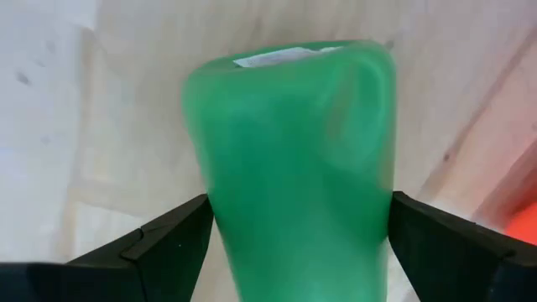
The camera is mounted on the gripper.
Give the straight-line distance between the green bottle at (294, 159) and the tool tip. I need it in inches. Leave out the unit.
1.1
